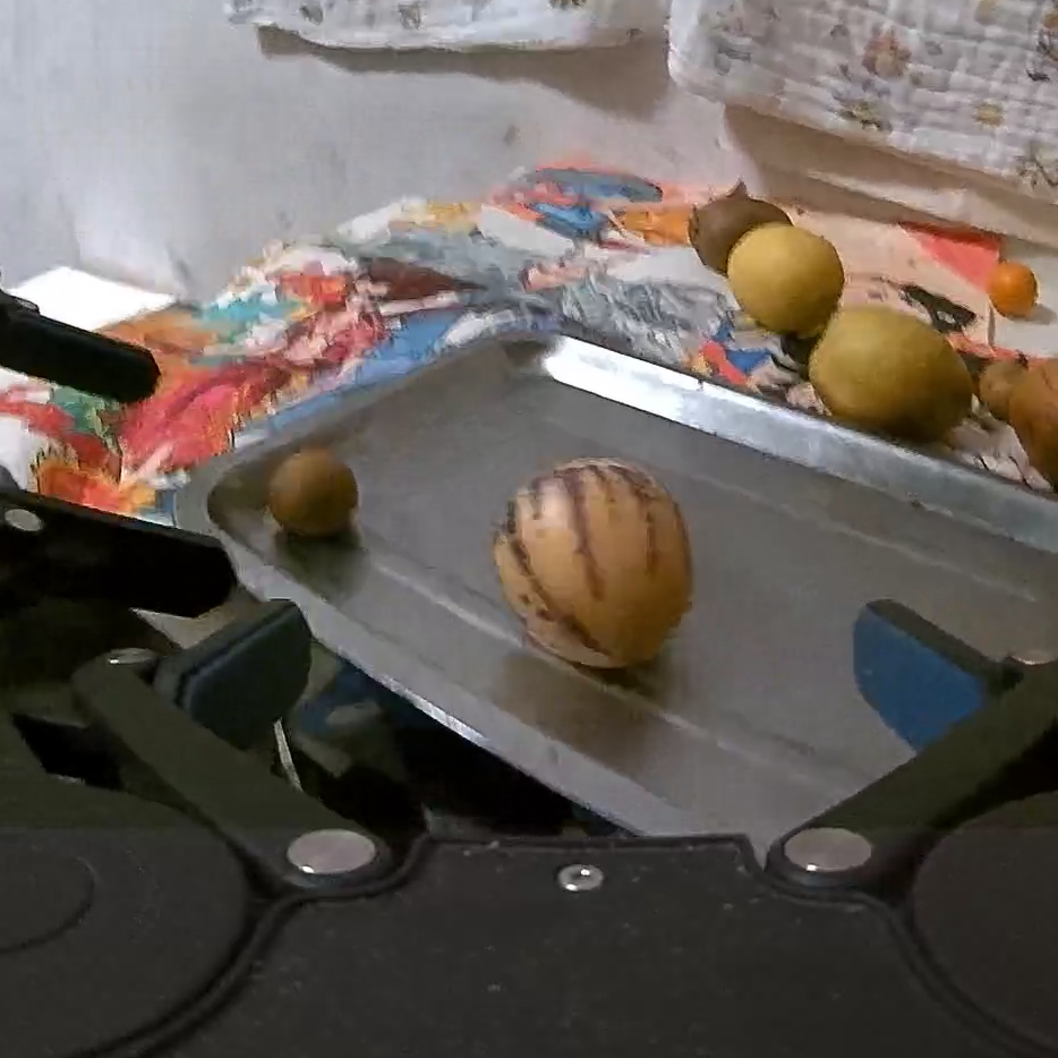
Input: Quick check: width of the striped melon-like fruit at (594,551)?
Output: 2.0 inches.
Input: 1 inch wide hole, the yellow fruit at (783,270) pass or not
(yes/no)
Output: No.
